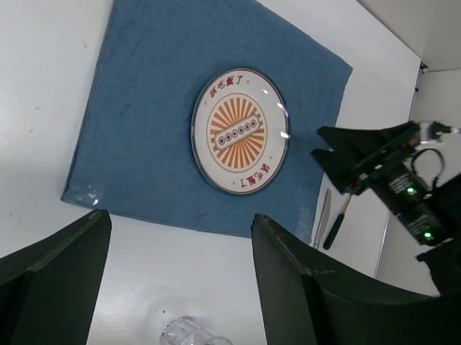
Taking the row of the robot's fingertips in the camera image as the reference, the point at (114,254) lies below it.
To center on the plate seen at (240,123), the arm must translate right.
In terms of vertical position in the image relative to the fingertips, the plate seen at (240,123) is further up.
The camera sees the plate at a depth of 0.579 metres.
